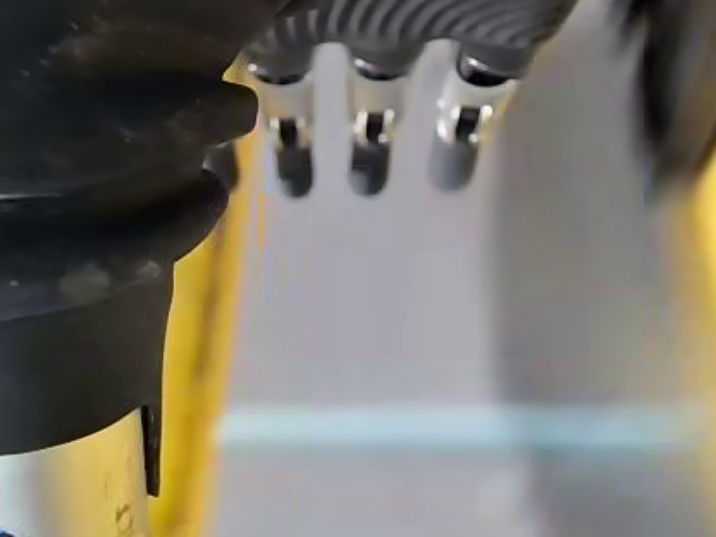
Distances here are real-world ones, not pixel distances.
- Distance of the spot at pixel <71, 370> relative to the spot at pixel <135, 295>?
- 0.4in
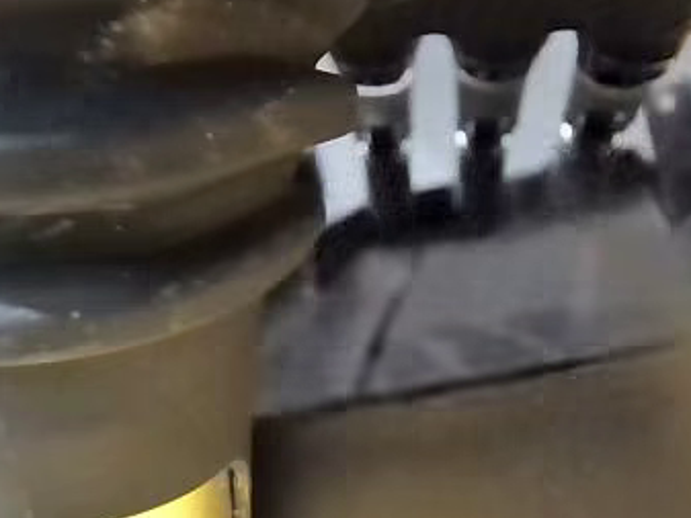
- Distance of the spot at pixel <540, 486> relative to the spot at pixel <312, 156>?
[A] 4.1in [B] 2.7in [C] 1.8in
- [C]
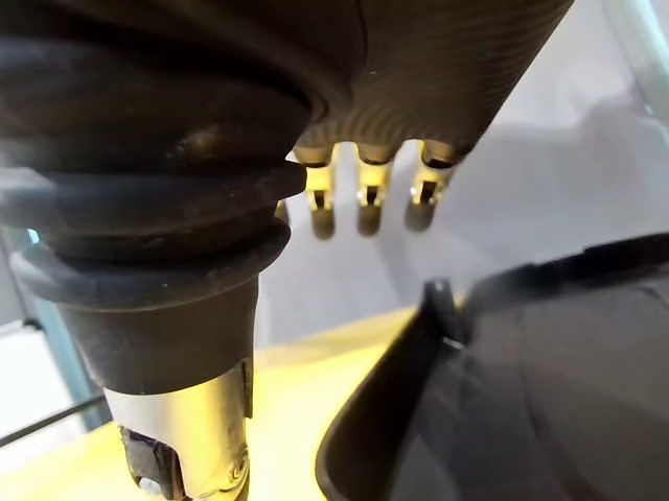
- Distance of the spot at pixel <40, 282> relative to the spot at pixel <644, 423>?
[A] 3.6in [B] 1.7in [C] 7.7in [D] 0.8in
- [C]
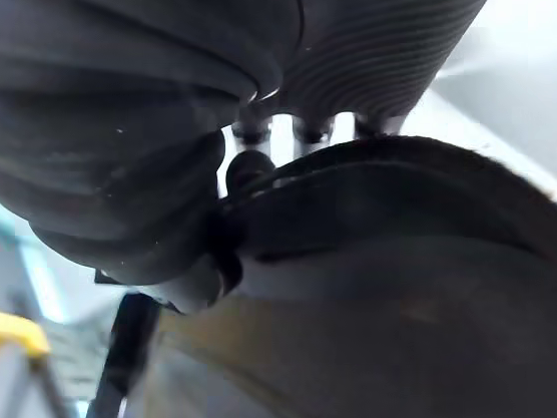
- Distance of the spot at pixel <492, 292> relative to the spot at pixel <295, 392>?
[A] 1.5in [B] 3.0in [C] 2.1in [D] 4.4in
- [C]
